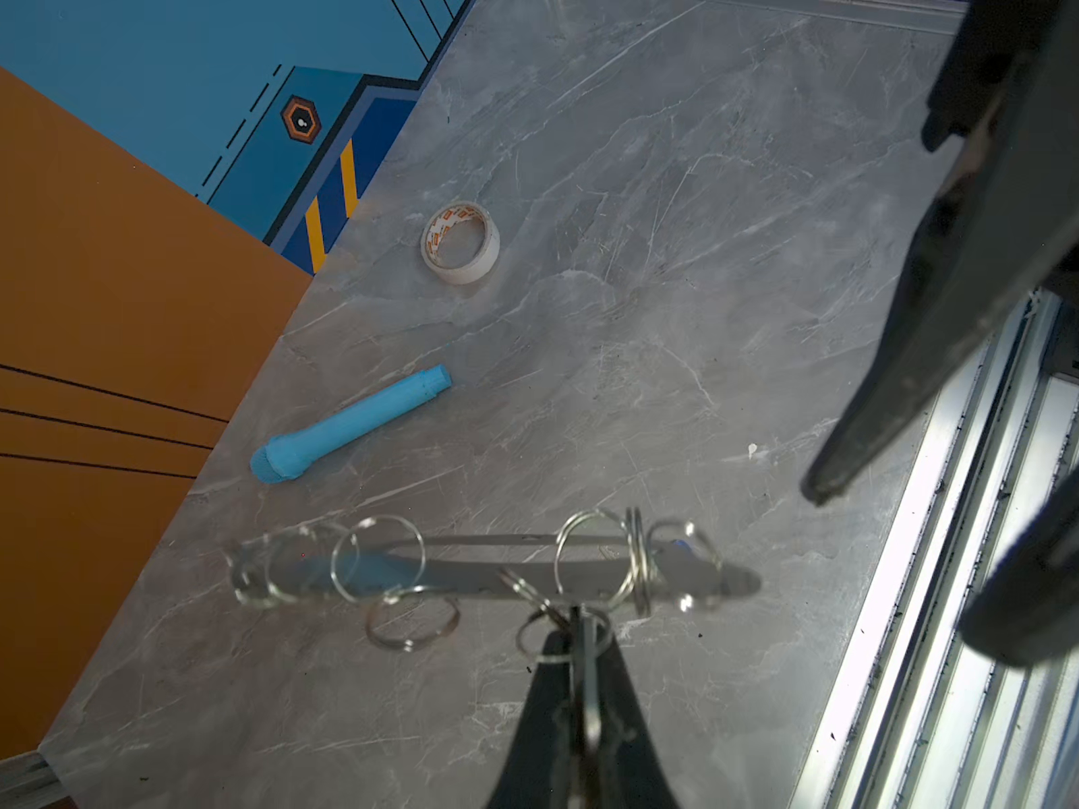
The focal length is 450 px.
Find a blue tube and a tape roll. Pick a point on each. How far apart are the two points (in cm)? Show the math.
Blue tube: pixel (294, 450), depth ≈ 49.3 cm
Tape roll: pixel (460, 212), depth ≈ 55.7 cm
Gap across the image ≈ 31.2 cm
Depth gap = 55.7 − 49.3 = 6.4 cm
Total distance = √(gap across the image² + depth gap²) = √(31.2² + 6.4²) = 31.8 cm
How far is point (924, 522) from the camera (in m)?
0.384
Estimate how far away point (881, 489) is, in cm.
38.8
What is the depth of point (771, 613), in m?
0.385
